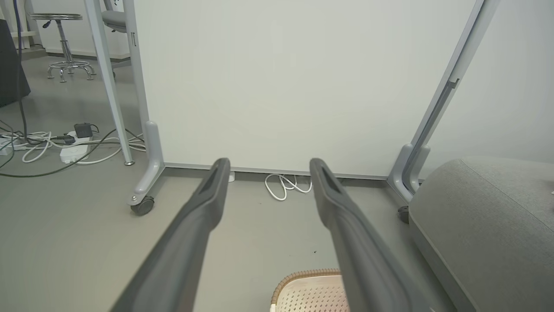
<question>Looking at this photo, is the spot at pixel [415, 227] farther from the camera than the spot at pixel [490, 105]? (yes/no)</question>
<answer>no</answer>
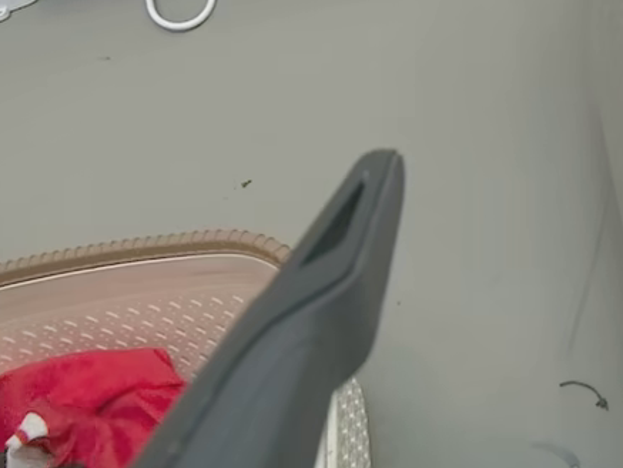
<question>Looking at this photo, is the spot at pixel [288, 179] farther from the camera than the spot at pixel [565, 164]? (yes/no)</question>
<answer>yes</answer>
